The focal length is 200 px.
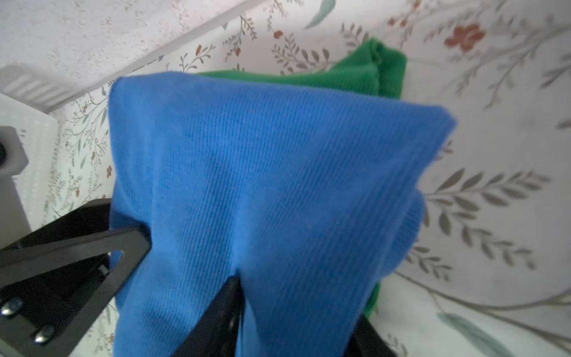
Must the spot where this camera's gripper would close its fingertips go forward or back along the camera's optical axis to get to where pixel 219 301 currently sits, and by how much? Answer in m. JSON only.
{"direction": "back", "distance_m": 0.019}

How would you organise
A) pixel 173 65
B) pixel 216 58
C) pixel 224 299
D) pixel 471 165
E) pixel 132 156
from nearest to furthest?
pixel 224 299 → pixel 471 165 → pixel 132 156 → pixel 216 58 → pixel 173 65

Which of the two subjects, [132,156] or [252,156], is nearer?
[252,156]

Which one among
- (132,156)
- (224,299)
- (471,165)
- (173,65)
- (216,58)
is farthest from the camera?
(173,65)

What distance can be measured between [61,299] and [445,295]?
8.19 inches

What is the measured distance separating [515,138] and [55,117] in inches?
28.67

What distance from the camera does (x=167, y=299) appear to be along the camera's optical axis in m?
0.11

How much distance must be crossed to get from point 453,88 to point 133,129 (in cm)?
18.6

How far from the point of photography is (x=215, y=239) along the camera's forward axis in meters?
0.10

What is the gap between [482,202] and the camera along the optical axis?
0.10 m

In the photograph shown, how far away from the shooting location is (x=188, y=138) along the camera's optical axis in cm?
10.1

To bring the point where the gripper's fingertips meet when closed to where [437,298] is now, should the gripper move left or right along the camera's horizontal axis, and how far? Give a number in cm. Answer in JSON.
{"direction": "right", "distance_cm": 7.8}

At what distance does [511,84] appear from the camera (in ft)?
0.31

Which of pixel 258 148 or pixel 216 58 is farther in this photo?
pixel 216 58

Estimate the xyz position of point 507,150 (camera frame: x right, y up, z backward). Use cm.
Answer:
(10.5, 1.0, -9.4)

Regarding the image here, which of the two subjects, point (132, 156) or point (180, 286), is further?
point (132, 156)

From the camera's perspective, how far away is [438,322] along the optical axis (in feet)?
0.33

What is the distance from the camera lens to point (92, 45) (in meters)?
0.31

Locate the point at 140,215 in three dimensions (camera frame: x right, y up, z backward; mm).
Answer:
(-94, -25, -129)

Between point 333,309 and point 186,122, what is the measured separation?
9.9cm

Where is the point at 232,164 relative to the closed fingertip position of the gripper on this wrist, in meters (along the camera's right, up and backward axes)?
(-0.024, 0.054, -0.002)

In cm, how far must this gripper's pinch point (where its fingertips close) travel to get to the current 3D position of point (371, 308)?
5.6

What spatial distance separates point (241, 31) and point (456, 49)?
169 millimetres

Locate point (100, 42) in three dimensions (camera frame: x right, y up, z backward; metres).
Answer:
(-0.283, 0.188, -0.305)

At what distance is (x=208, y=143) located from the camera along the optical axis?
0.10m

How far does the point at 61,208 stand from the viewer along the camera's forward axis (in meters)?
0.38

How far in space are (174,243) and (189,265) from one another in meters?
0.01
